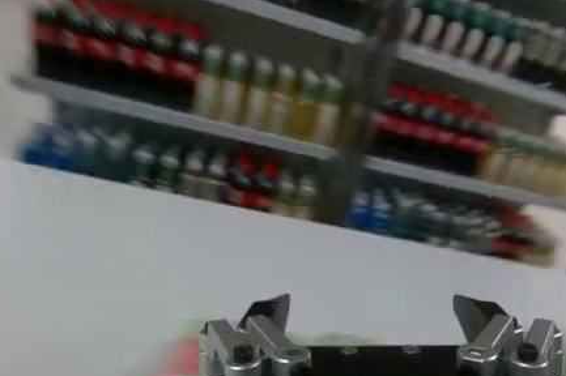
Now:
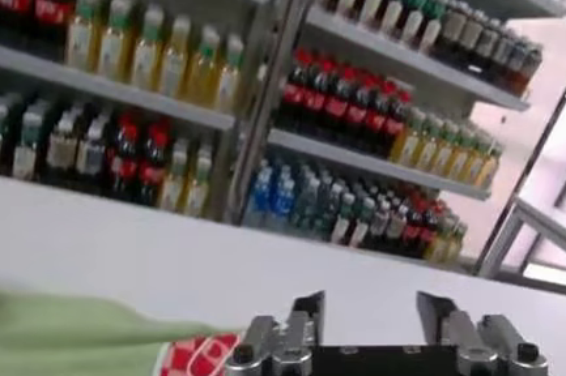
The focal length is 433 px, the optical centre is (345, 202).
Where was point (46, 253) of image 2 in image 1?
[269, 255]
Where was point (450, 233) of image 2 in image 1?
[540, 246]
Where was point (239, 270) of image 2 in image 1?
[398, 269]
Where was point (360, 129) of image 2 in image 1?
[447, 151]
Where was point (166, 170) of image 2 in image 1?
[275, 198]
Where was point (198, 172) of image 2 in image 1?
[302, 199]
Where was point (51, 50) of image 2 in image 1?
[185, 103]
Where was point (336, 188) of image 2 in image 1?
[427, 208]
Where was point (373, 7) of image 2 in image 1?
[455, 36]
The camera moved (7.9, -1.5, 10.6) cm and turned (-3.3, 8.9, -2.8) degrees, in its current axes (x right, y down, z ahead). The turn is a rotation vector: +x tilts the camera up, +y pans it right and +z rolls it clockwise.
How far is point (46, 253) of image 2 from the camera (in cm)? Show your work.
Same point in image 1: (269, 255)
Lens distortion: small
Without the rotation = (269, 255) rotated by (3.3, -8.9, 2.8) degrees = (196, 226)
Parallax in x = 196 - 46 = 150 px
Pixels from centre = 196 - 345 = -149 px
Depth = (focal length * move right - pixels from centre * move ahead) / parallax = (433 * 7.9 - (-149) * 10.6) / 150 = (3420.7 - (-1579.4)) / 150 = 5000.1 / 150 = 33.3 cm
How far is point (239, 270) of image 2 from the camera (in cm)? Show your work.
Same point in image 1: (398, 269)
Lens distortion: small
Without the rotation = (398, 269) rotated by (3.3, -8.9, 2.8) degrees = (328, 244)
Parallax in x = 328 - 239 = 89 px
Pixels from centre = 328 - 345 = -17 px
Depth = (focal length * move right - pixels from centre * move ahead) / parallax = (433 * 7.9 - (-17) * 10.6) / 89 = (3420.7 - (-180.2)) / 89 = 3600.9 / 89 = 40.5 cm
